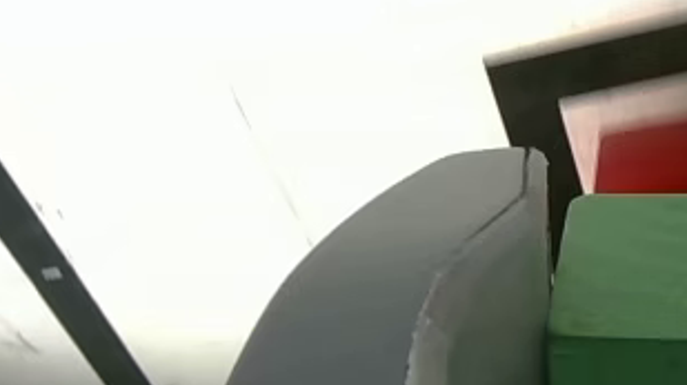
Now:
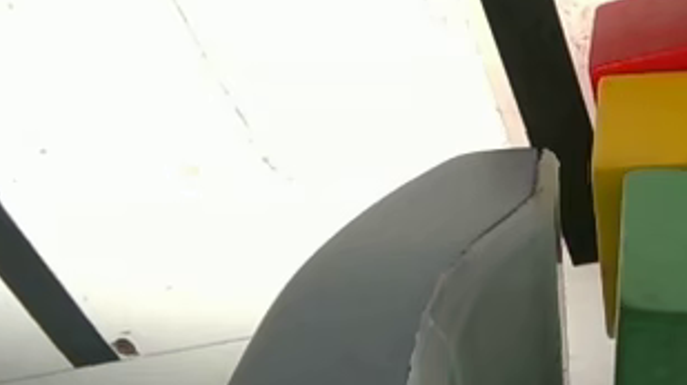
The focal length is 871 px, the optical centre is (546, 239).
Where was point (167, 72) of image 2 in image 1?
[231, 167]
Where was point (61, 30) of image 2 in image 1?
[142, 130]
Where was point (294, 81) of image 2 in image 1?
[340, 178]
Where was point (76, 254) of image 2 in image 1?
[137, 314]
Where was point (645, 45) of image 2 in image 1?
[640, 168]
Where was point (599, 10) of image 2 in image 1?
[603, 138]
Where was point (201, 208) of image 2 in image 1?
[251, 279]
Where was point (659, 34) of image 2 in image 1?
[652, 164]
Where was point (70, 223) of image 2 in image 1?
[133, 288]
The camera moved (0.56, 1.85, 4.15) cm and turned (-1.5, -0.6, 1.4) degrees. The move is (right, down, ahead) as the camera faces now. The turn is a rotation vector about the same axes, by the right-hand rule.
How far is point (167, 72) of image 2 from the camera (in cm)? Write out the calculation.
Match in image 1: (231, 167)
Lens distortion: small
With the camera's turn undone = (231, 167) rotated by (1.5, 0.6, -1.4) degrees = (239, 152)
Disparity in y = 152 − 72 = 80 px
Pixels from centre = 152 − 239 = -87 px
Depth = (focal length × move down − pixels from centre × move ahead) / disparity = (871 × 1.85 − (-87) × 4.15) / 80 = (1611.35 − (-361.05)) / 80 = 1972.4 / 80 = 24.7 cm
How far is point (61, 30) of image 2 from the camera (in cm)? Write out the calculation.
Match in image 1: (142, 130)
Lens distortion: small
With the camera's turn undone = (142, 130) rotated by (1.5, 0.6, -1.4) degrees = (149, 117)
Disparity in x = 149 − 61 = 88 px
Pixels from centre = 149 − 546 = -397 px
Depth = (focal length × move right − pixels from centre × move ahead) / disparity = (871 × 0.56 − (-397) × 4.15) / 88 = (487.76 − (-1647.55)) / 88 = 2135.31 / 88 = 24.3 cm
